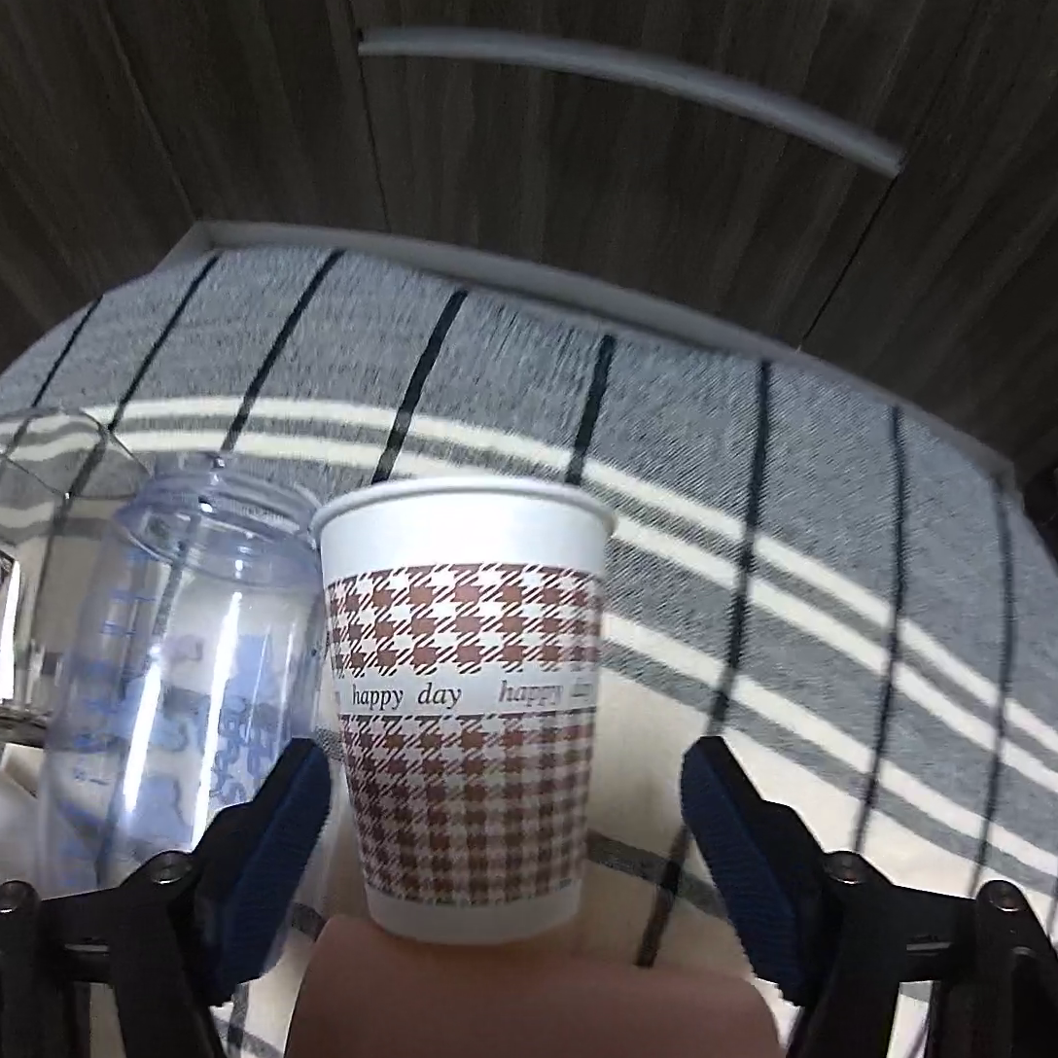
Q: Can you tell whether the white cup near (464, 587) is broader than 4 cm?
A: yep
